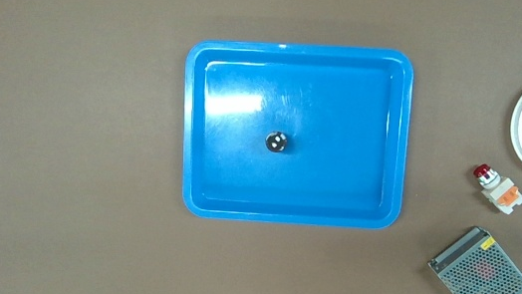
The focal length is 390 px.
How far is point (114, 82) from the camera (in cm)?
60.0
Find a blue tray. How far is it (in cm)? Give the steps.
Location: (337, 102)
Edge pixels: (184, 128), (407, 140)
Apparent size = sqrt((407 - 184)**2 + (140 - 128)**2) = 223 px
Actual size ~ 33.4 cm
Depth = focal length * actual size / apparent size = 390 * 33.4 / 223 = 58.4 cm
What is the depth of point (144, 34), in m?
0.59
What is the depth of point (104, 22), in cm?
58.8
